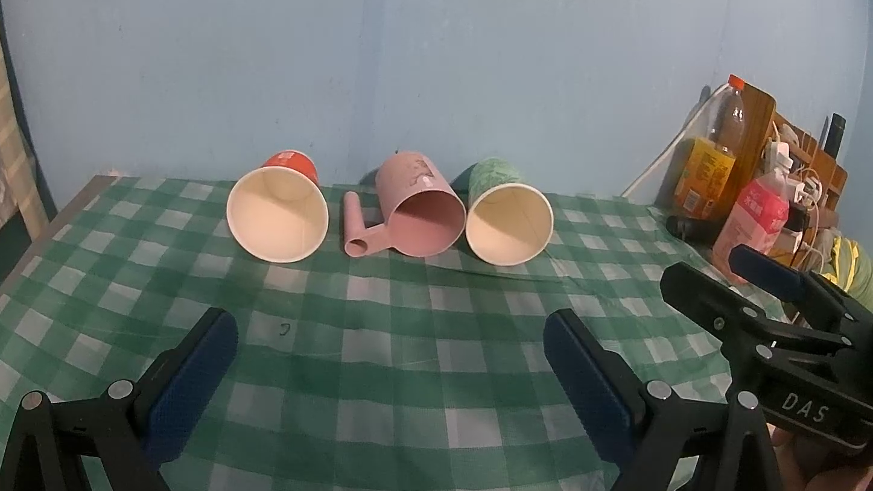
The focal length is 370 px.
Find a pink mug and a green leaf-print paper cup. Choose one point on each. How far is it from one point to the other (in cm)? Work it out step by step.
Pink mug: at (422, 210), depth ≈ 37.4 cm
Green leaf-print paper cup: at (510, 218), depth ≈ 37.9 cm
Difference across the image ≈ 9.5 cm
Depth difference = 37.9 − 37.4 = 0.5 cm
Straight-line distance = √(difference across the image² + depth difference²) = √(9.5² + 0.5²) = 9.5 cm
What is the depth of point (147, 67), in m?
0.343
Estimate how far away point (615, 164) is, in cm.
48.2
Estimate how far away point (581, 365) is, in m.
0.078
